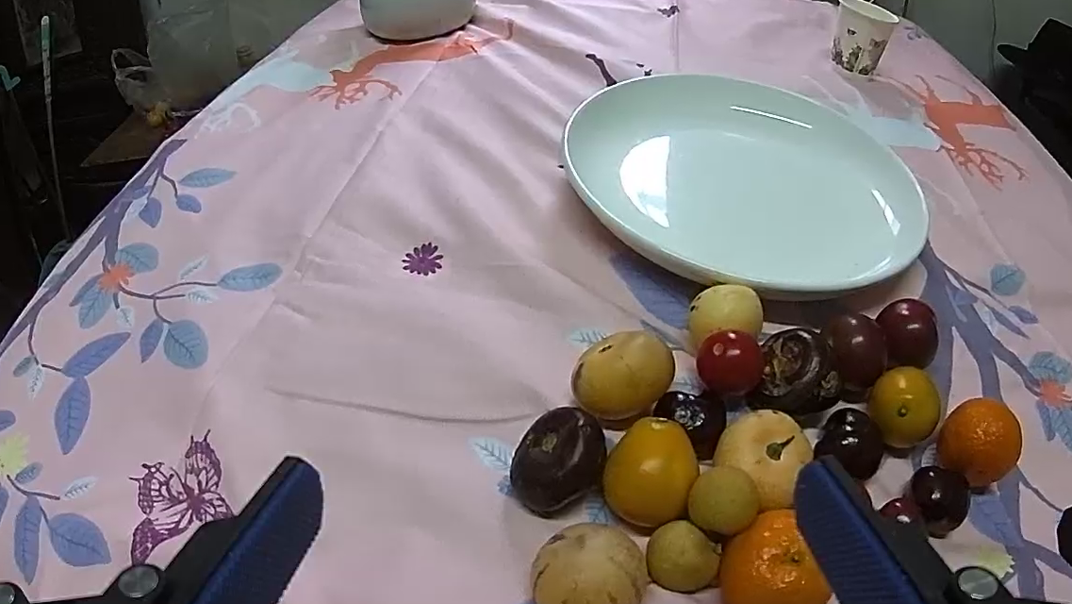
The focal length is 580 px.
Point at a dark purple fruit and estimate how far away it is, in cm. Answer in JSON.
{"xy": [563, 451], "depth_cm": 21.9}
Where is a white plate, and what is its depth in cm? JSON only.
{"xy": [725, 178], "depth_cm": 39.5}
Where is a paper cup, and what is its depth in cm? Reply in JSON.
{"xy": [866, 25], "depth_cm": 50.5}
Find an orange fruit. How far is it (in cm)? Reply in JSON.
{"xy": [772, 583], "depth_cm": 17.1}
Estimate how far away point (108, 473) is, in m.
0.214
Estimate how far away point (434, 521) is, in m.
0.221
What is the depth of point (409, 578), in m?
0.199
